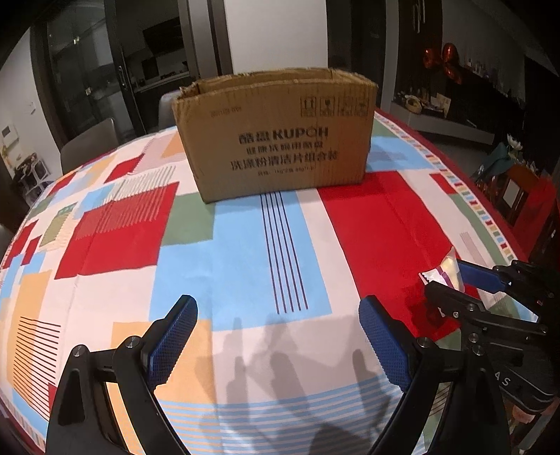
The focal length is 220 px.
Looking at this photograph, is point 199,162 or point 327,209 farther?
point 327,209

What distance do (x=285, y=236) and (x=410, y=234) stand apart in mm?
158

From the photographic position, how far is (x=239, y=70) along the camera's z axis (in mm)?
1057

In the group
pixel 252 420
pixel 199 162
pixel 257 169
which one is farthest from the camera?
pixel 257 169

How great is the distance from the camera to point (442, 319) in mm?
160

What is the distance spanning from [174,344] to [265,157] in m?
0.223

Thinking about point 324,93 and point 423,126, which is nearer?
point 324,93

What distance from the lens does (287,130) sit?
0.228 metres

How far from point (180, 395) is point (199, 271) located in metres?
0.133

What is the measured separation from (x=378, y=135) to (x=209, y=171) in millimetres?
389

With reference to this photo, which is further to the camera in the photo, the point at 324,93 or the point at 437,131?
the point at 437,131

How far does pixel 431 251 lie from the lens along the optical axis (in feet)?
0.714

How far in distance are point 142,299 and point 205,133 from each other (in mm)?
198

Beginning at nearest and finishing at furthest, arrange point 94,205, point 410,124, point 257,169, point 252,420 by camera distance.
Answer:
point 252,420 → point 257,169 → point 94,205 → point 410,124

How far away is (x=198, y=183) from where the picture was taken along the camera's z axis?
0.265 meters

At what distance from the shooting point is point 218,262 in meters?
0.228

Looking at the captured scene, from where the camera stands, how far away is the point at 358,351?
0.156 m

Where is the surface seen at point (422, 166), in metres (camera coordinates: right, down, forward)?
(0.274, -0.121, 0.344)

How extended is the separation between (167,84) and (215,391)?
141.05 inches

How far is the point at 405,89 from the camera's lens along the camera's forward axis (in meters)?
1.819

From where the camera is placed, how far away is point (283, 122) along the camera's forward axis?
22.1 centimetres

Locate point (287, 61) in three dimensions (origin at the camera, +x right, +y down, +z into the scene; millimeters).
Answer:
(50, -1028, 1052)

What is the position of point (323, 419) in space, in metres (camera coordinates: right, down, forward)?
(0.035, 0.150, 0.118)
